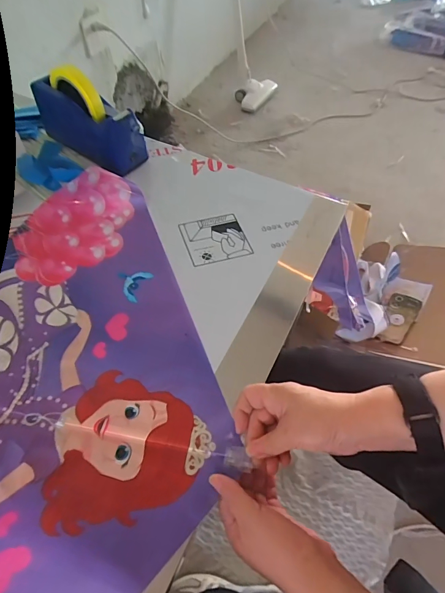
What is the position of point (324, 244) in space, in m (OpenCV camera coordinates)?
(0.157, -0.081, 0.584)

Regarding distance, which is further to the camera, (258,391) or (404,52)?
(404,52)

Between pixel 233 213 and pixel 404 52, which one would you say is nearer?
pixel 233 213

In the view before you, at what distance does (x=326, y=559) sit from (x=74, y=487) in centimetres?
24.5

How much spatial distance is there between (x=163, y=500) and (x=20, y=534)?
0.132 metres

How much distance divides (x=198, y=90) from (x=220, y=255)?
127.0 centimetres

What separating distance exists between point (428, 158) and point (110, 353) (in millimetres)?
1420

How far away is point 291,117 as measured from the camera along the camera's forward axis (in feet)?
5.001

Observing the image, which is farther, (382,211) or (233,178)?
(382,211)

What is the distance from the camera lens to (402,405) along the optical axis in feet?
1.088

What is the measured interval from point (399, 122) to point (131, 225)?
141.1 cm

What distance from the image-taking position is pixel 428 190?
4.392ft

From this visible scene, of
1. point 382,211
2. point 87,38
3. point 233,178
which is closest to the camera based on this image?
point 233,178

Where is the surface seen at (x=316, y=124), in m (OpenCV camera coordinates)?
(0.377, -0.692, 1.516)

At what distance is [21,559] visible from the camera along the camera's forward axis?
1.100 feet

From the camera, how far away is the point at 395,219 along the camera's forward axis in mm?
1278

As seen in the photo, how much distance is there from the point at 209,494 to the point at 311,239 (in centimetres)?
38.1

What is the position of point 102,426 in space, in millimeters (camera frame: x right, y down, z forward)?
(-130, 141, 411)

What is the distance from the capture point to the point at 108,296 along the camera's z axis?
511mm

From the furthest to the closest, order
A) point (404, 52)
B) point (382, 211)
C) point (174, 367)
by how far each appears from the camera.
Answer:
point (404, 52) > point (382, 211) > point (174, 367)

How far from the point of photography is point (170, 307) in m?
0.501

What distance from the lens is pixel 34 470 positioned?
38.7cm

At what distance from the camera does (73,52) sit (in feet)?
3.262
